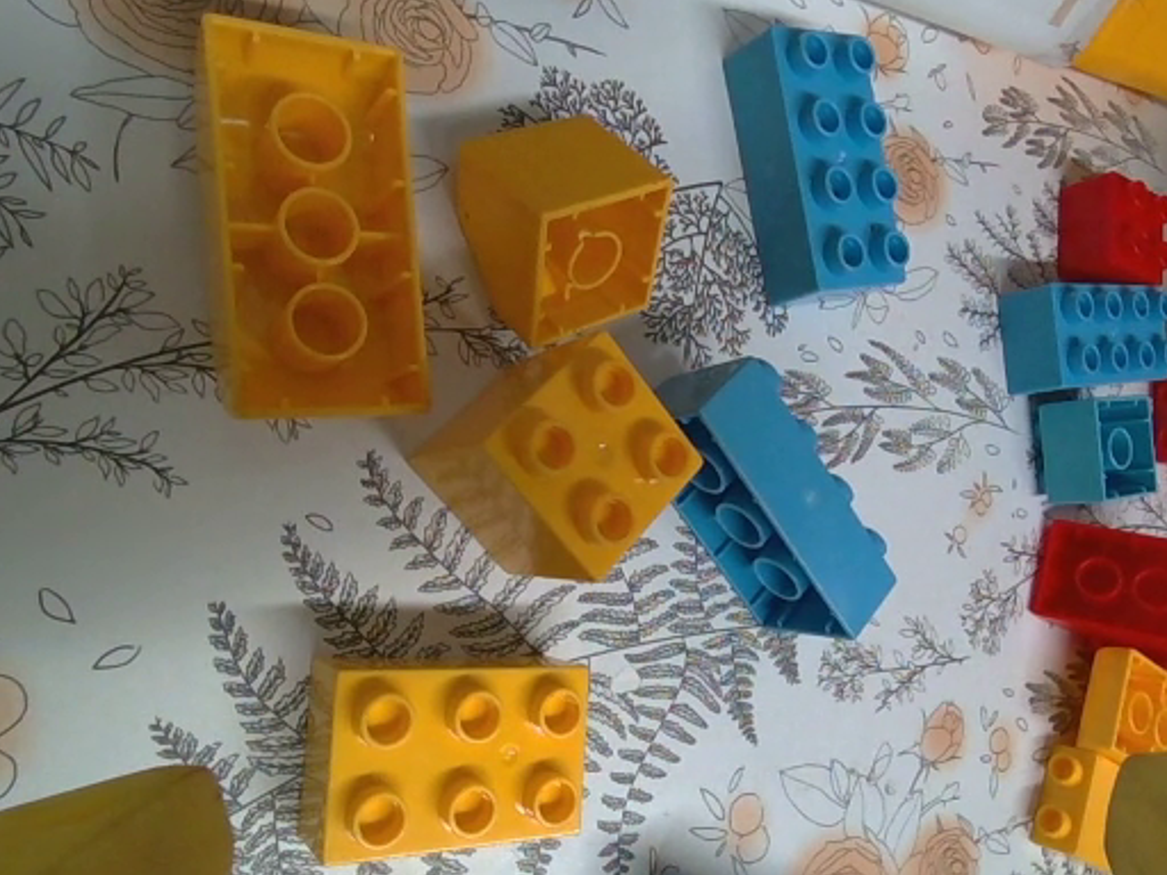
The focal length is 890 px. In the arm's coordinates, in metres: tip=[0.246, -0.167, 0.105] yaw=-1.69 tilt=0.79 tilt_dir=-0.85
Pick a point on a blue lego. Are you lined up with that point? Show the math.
Blue lego: at (1070, 336)
Going straight down, the gripper lands at: (434, 714)
Error right in the picture ~ 0.195 m
Error up in the picture ~ 0.093 m
Picture right, in the arm's axes = (cos(yaw), sin(yaw)) = (cos(-1.69), sin(-1.69)) = (-0.119, -0.993)
Picture up, in the arm's axes = (-sin(yaw), cos(yaw)) = (0.993, -0.119)
Move = error right * picture right + error up * picture up = 0.195 * (-0.119, -0.993) + 0.093 * (0.993, -0.119) = (0.069, -0.205) m
New position = tip + move = (0.246, -0.167) + (0.069, -0.205) = (0.315, -0.372) m
Length of the move = sqrt(0.069**2 + (-0.205)**2) = 0.216 m
Lined up (within 0.02 m)? 0.216 >= 0.02, so no
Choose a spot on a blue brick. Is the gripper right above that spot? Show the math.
Blue brick: at (803, 99)
Going straight down, the gripper lands at: (434, 714)
Error right in the picture ~ 0.087 m
Error up in the picture ~ 0.136 m
Picture right, in the arm's axes = (cos(yaw), sin(yaw)) = (cos(-1.69), sin(-1.69)) = (-0.119, -0.993)
Picture up, in the arm's axes = (-sin(yaw), cos(yaw)) = (0.993, -0.119)
Move = error right * picture right + error up * picture up = 0.087 * (-0.119, -0.993) + 0.136 * (0.993, -0.119) = (0.125, -0.103) m
New position = tip + move = (0.246, -0.167) + (0.125, -0.103) = (0.371, -0.270) m
Length of the move = sqrt(0.125**2 + (-0.103)**2) = 0.162 m
Lined up (within 0.02 m)? 0.162 >= 0.02, so no
